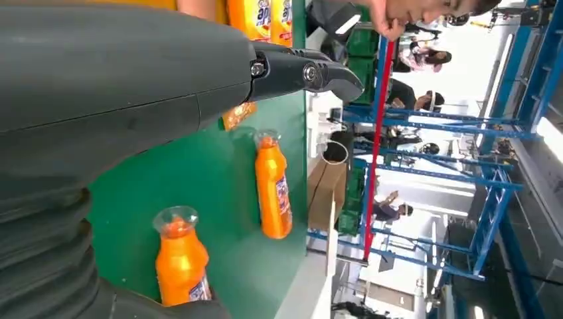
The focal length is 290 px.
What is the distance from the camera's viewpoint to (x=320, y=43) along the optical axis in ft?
3.336

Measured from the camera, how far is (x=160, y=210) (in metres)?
0.451

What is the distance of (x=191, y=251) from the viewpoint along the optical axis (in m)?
0.429

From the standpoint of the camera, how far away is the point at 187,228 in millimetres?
422
